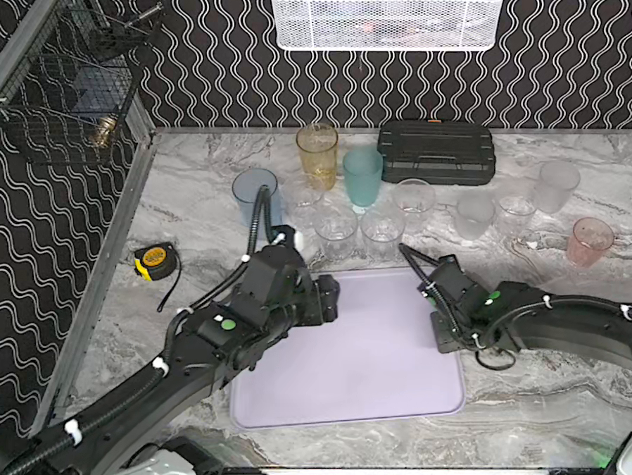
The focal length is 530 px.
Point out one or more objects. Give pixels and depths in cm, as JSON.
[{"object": "yellow black tape measure", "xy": [153, 261], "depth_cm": 97.8}, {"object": "black wire basket", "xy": [65, 84], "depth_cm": 95.2}, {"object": "white wire basket", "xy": [369, 5], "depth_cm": 61.5}]
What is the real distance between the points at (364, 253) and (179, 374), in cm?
52.7
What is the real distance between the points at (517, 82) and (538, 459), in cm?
74.4
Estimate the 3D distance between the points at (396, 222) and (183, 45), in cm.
57.7
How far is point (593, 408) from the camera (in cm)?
84.5
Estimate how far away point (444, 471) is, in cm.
79.2
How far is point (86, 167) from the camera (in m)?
1.022
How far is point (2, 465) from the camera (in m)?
0.413
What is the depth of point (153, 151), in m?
1.201
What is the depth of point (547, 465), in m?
0.793
